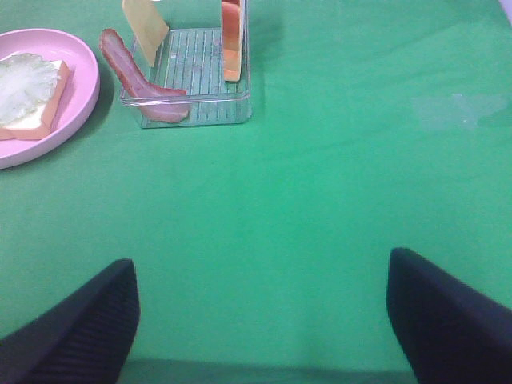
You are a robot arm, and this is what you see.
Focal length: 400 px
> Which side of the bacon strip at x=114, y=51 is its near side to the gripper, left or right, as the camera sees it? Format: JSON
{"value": "right"}
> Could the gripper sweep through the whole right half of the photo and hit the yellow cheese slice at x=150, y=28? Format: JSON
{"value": "no"}
